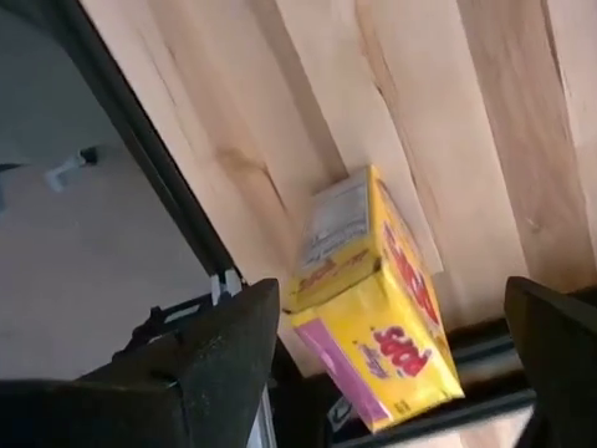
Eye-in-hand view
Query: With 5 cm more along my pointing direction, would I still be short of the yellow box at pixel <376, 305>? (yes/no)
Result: No.
